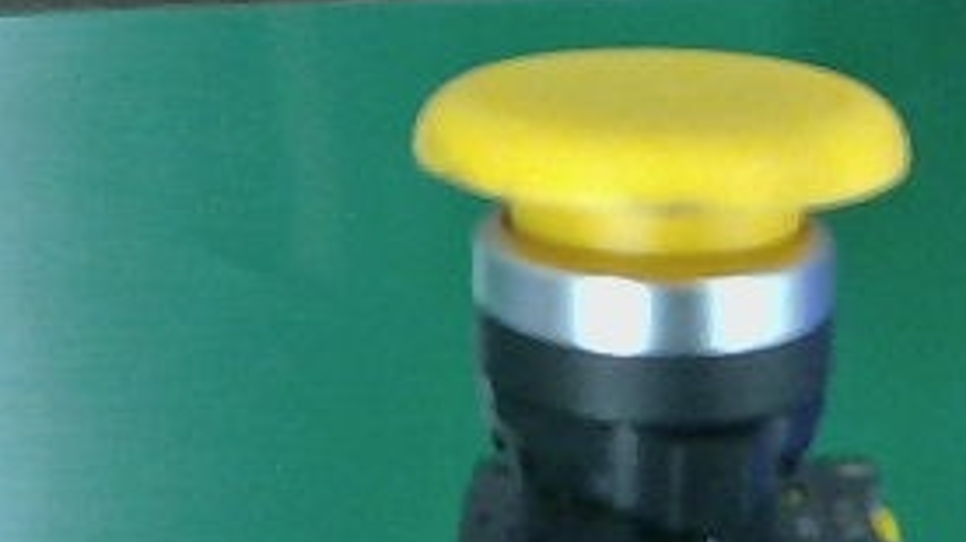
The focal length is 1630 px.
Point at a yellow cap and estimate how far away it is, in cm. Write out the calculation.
Location: (652, 155)
Endpoints: (418, 155), (908, 155)
Apparent span = 908 - 418 = 490 px
Physical span ~ 4.4 cm
Distance = focal length * physical span / apparent span = 1630 * 4.4 / 490 = 14.6 cm
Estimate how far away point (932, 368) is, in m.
0.282
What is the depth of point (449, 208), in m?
0.286
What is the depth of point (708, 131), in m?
0.141
